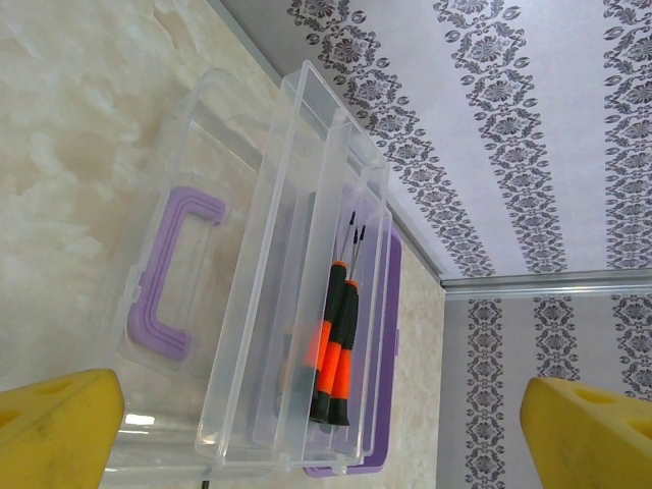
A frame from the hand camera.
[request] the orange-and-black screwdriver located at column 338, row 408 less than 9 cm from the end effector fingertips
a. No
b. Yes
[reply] a
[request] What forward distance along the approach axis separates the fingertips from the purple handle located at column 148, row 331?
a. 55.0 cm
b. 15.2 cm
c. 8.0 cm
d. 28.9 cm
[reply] b
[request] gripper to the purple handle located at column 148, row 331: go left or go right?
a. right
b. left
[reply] b
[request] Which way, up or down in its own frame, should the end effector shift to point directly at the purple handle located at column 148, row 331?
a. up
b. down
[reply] b
